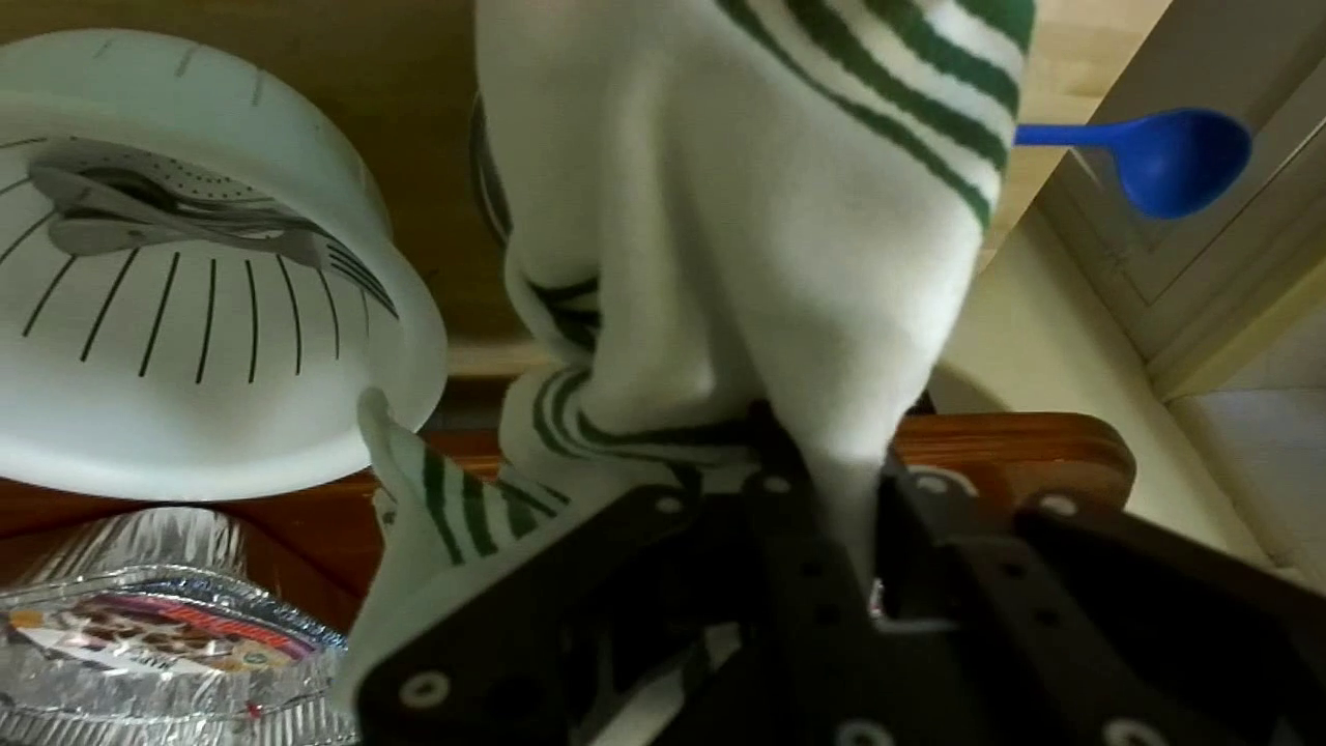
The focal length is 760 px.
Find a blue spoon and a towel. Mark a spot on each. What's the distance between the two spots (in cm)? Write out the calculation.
Blue spoon: at (1181, 151), depth ≈ 54.1 cm
Towel: at (748, 146), depth ≈ 12.3 cm
Gap in the image plane ≈ 37.3 cm
Depth gap = 54.1 − 12.3 = 41.8 cm
Straight-line distance = √(gap in the image plane² + depth gap²) = √(37.3² + 41.8²) = 56.0 cm
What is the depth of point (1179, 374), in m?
0.83
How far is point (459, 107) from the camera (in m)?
0.44
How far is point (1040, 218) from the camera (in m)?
1.02
